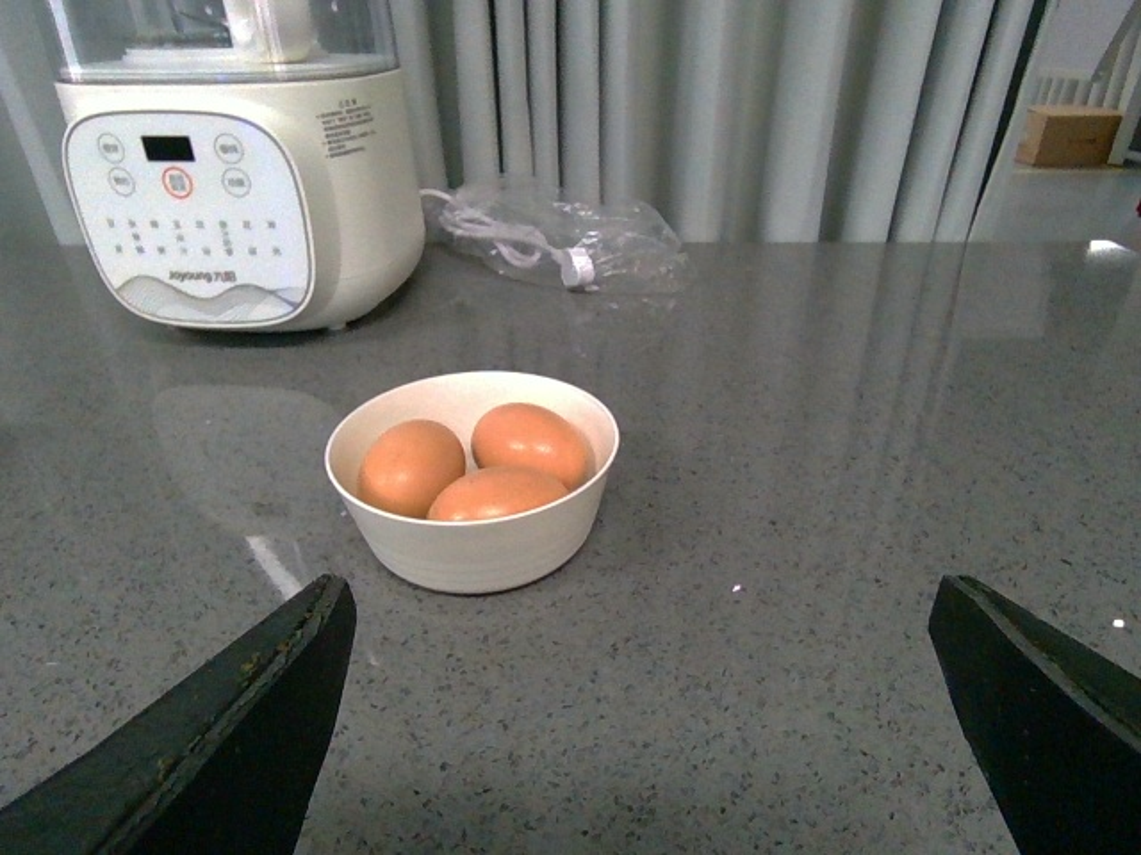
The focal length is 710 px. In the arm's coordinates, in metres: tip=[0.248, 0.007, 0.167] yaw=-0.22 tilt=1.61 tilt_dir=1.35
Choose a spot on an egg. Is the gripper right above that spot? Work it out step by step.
Egg: at (410, 467)
Spot straight below the gripper: below the image
Error right in the image: about -0.075 m
Error up in the image: about 0.166 m
Image right, in the arm's axes = (cos(yaw), sin(yaw)) = (cos(-0.22), sin(-0.22)) = (0.976, -0.218)
Image up, in the arm's axes = (-sin(yaw), cos(yaw)) = (0.218, 0.976)
Move = error right * image right + error up * image up = -0.075 * (0.976, -0.218) + 0.166 * (0.218, 0.976) = (-0.037, 0.178) m
Target = tip + move = (0.248, 0.007) + (-0.037, 0.178) = (0.211, 0.185) m
Distance to move = sqrt((-0.037)^2 + 0.178^2) = 0.182 m
Lined up (within 0.02 m)? 0.182 >= 0.02, so no
